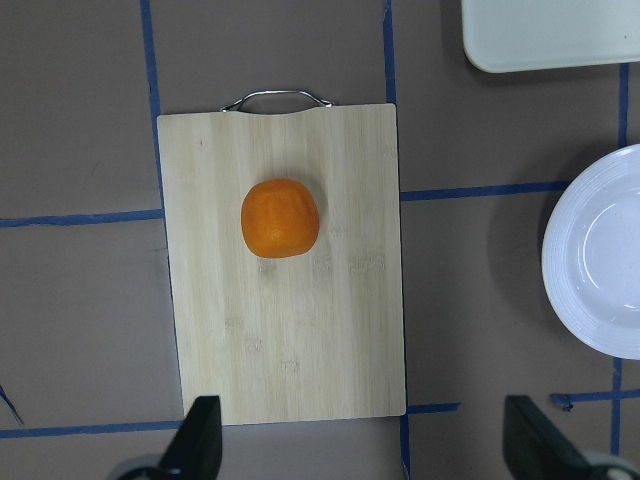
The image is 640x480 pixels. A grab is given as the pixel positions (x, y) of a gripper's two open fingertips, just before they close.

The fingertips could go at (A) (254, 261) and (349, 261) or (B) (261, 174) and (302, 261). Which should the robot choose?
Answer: B

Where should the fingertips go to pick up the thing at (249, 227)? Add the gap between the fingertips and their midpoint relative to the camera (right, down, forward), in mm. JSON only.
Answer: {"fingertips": [[232, 218], [329, 218]], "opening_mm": 90, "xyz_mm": [-38, -22, 430]}

